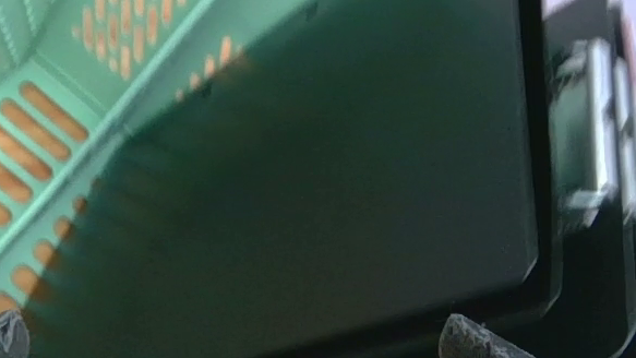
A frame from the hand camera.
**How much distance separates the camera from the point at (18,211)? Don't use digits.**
Seventeen inches.

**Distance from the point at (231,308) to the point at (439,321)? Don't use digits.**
Four inches.

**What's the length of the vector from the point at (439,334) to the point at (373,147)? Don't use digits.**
Three inches.

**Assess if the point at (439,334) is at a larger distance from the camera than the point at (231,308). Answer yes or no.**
No.

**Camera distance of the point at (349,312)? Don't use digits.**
Eight inches.

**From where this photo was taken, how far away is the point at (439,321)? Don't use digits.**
Seven inches.

